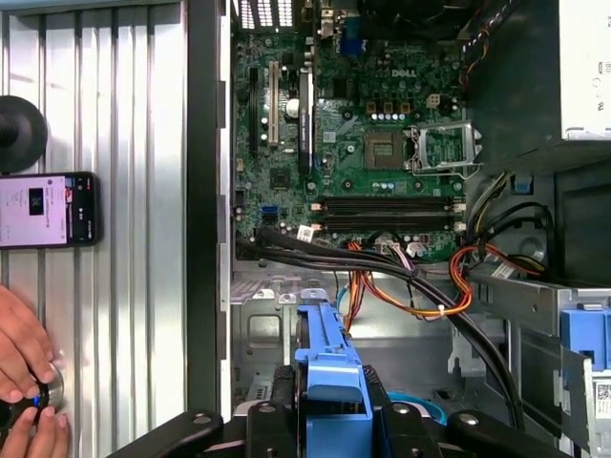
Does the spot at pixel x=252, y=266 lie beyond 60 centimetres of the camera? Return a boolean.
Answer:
False
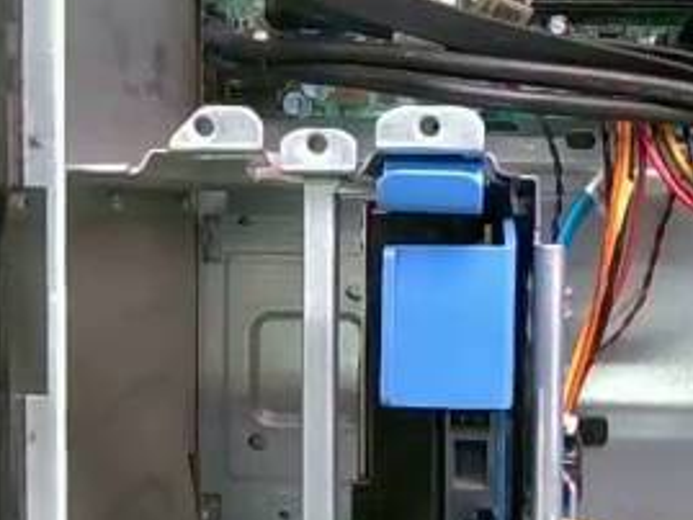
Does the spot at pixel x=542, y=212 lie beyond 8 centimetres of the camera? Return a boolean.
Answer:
True
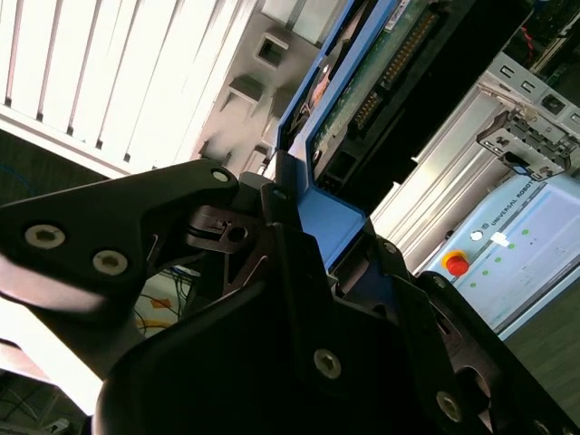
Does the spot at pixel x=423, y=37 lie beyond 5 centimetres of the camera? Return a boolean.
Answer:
True
